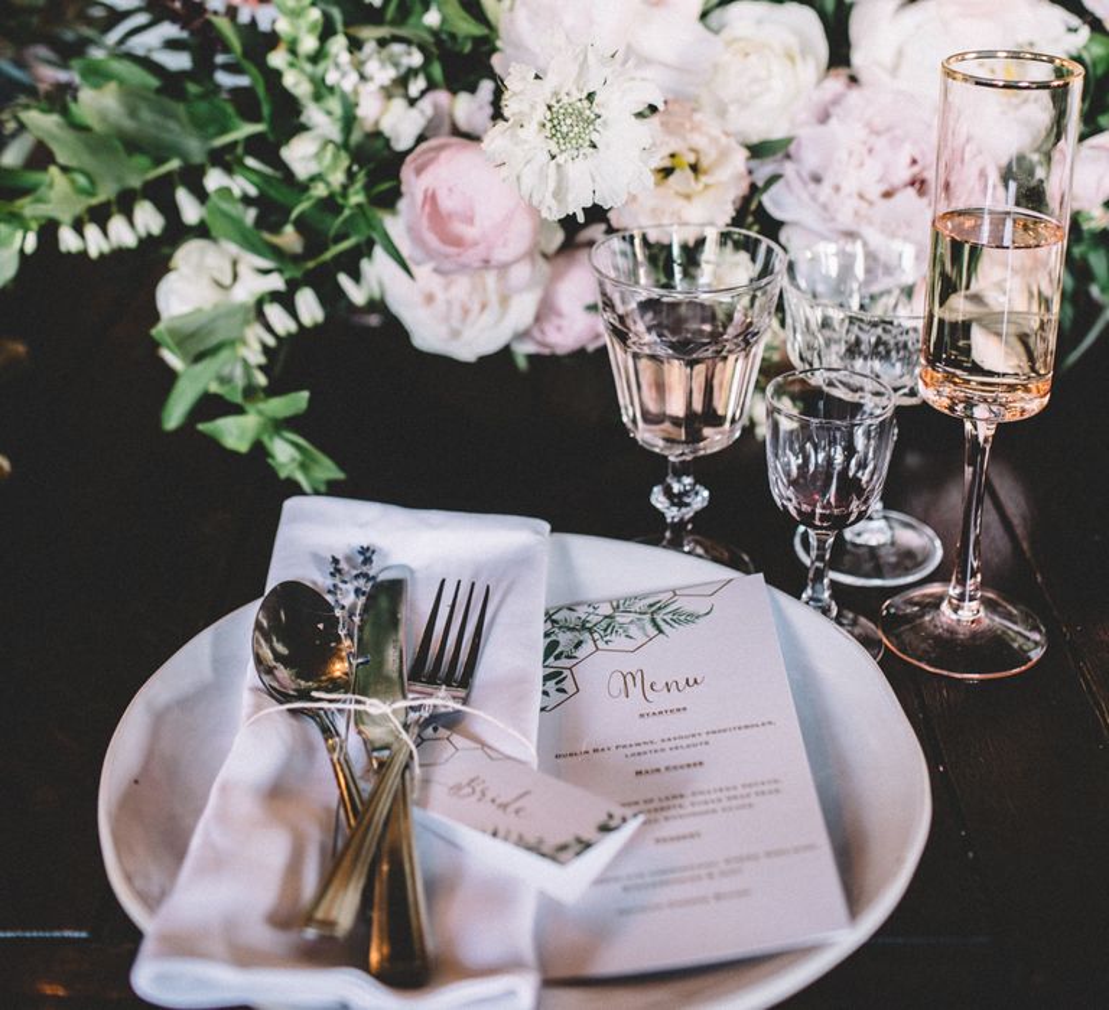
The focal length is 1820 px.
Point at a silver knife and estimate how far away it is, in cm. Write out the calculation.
Location: (397, 834)
Edge pixels: (380, 574), (400, 984)
Size in the image = √((400 - 380)² + (984 - 574)²) = 410 px
Real size ≈ 13.6 cm
Distance from the camera = focal length × real size / size in the image = 1820 × 13.6 / 410 = 60.4 cm
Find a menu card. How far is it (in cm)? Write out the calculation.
Location: (686, 781)
Edge pixels: (657, 593), (709, 963)
Size in the image = √((709 - 657)² + (963 - 593)²) = 374 px
Real size ≈ 13.3 cm
Distance from the camera = focal length × real size / size in the image = 1820 × 13.3 / 374 = 64.7 cm
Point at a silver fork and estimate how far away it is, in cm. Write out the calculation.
Location: (389, 781)
Edge pixels: (322, 934), (475, 585)
Size in the image = √((475 - 322)² + (934 - 585)²) = 381 px
Real size ≈ 13.0 cm
Distance from the camera = focal length × real size / size in the image = 1820 × 13.0 / 381 = 62.1 cm
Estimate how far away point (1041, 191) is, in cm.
72.2
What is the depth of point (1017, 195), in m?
0.726
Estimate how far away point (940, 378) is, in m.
0.749
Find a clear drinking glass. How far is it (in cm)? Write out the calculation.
Location: (991, 323)
Edge pixels: (960, 674), (1017, 55)
Size in the image = √((1017 - 960)² + (674 - 55)²) = 622 px
Real size ≈ 25.1 cm
Distance from the camera = focal length × real size / size in the image = 1820 × 25.1 / 622 = 73.4 cm
